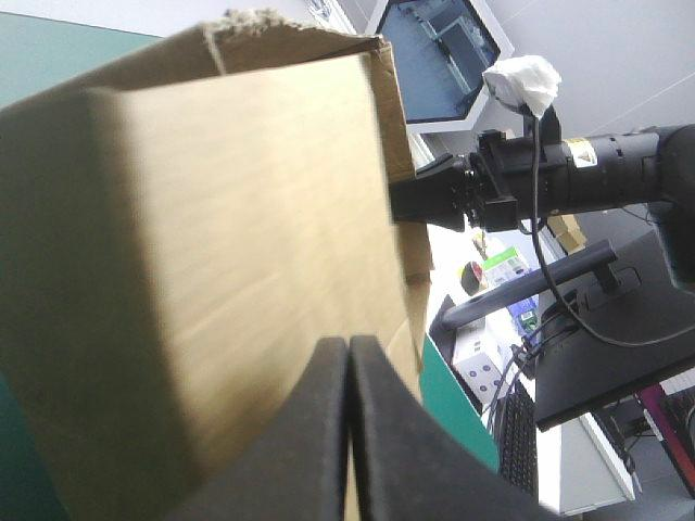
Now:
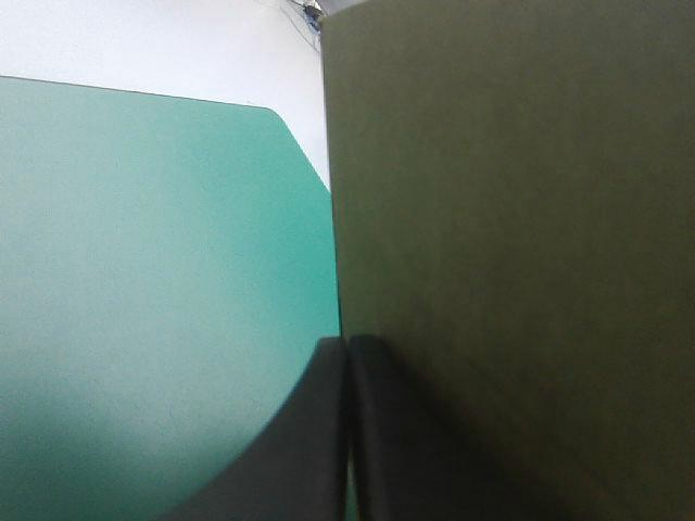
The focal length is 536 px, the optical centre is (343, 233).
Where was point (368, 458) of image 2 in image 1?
on the gripper
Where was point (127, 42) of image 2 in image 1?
out of view
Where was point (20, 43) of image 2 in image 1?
out of view
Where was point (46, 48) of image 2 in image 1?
out of view
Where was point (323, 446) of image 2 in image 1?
on the gripper
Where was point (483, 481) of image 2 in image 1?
on the gripper
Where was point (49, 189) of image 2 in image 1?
out of view
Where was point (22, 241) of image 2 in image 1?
out of view
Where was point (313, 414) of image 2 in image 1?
on the gripper
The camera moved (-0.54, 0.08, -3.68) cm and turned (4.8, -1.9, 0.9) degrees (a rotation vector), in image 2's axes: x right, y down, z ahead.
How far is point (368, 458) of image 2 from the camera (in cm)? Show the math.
Same point in image 1: it moves with the camera, so can't triangulate
Depth ≈ 7.5 cm
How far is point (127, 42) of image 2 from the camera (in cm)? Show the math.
Same point in image 1: out of view, so can't triangulate
Depth ≈ 65.6 cm
